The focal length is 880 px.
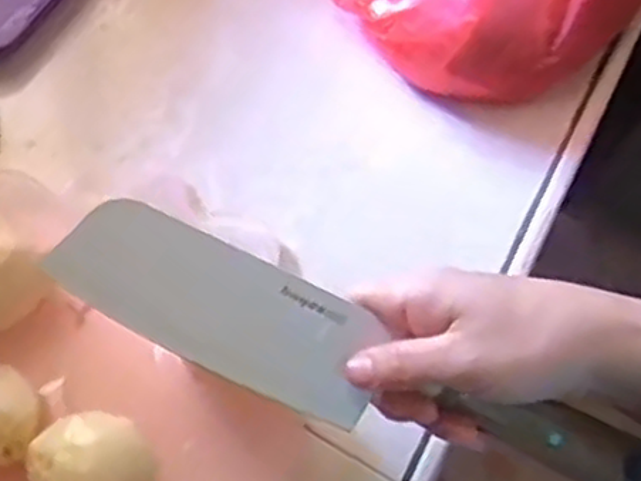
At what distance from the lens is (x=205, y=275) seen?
40.0 centimetres

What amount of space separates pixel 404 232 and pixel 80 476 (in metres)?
0.28

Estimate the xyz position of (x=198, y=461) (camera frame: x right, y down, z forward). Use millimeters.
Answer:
(-65, 117, 469)

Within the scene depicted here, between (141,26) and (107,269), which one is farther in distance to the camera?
(141,26)

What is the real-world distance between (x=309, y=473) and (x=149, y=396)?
94 millimetres

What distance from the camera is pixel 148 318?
1.311 feet

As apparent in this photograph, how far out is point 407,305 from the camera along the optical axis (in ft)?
1.30

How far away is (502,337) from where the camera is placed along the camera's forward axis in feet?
1.25

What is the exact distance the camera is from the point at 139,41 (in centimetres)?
58.9

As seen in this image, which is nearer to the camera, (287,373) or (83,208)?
(287,373)

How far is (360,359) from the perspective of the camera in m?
0.40

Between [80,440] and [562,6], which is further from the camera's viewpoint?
[562,6]

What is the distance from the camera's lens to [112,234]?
0.39 m

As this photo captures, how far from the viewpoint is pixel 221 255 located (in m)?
0.40

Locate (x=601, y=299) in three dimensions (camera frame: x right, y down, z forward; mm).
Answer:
(114, 24, 397)

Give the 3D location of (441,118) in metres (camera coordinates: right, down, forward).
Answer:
(0.076, -0.079, 0.593)

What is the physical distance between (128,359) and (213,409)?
0.177 ft

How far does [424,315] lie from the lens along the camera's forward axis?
0.40 m

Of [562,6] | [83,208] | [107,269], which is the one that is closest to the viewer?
[107,269]

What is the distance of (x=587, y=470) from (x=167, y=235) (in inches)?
8.47

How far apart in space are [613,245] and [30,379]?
1279 mm

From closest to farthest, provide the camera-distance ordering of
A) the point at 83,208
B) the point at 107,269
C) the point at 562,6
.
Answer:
the point at 107,269 → the point at 83,208 → the point at 562,6

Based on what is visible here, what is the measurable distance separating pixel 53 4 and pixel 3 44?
1.93 inches
